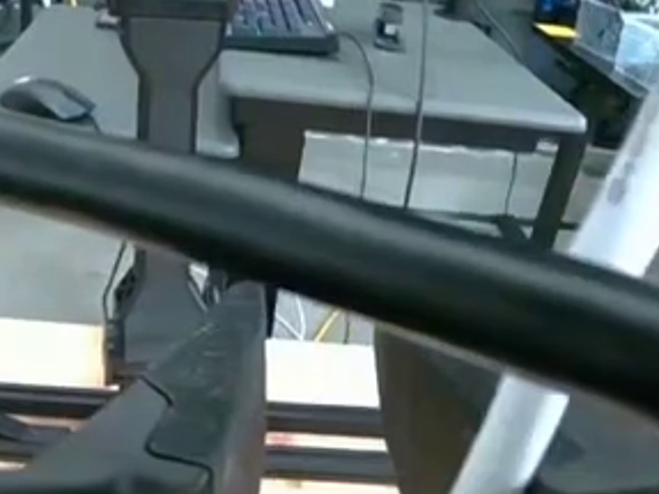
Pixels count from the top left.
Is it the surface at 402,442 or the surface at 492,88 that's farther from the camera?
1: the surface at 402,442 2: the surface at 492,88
2

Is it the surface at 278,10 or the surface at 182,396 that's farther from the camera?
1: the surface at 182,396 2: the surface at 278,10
2

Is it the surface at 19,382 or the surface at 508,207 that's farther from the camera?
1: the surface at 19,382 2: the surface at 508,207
2

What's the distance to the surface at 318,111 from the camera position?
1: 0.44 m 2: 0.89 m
2

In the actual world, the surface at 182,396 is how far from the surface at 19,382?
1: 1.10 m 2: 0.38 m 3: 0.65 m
3

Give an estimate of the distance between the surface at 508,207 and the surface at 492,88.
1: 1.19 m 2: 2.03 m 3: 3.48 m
2

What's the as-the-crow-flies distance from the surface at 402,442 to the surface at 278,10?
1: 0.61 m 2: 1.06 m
2

